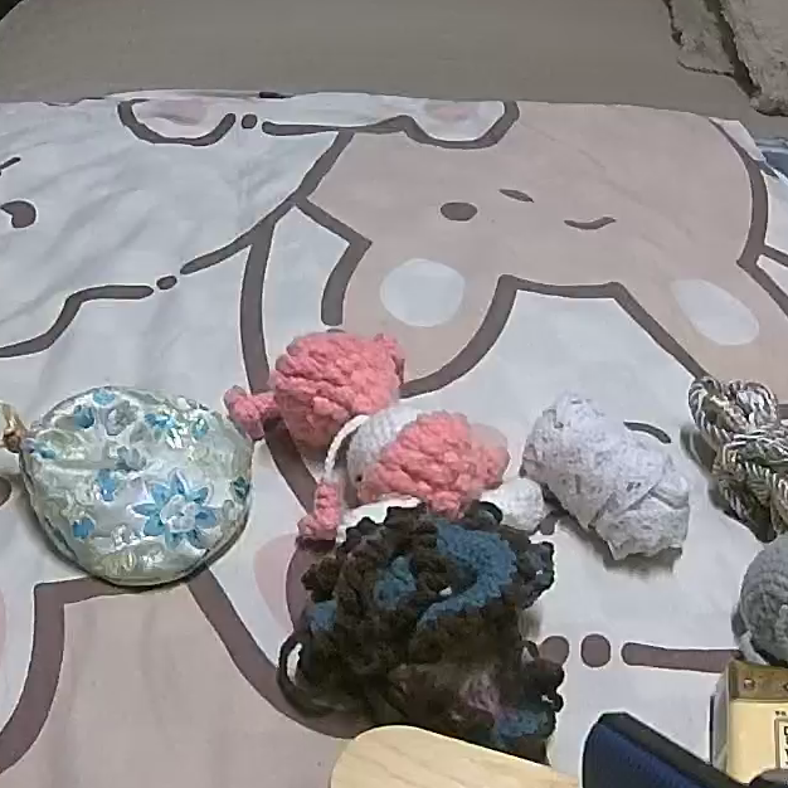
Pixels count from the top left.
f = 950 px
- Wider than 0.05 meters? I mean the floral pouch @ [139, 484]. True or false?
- True.
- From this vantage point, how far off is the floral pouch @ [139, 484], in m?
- About 0.36 meters.
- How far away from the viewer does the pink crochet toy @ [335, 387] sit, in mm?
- About 383 millimeters.
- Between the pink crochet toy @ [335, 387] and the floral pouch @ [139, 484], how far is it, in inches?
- About 4 inches.
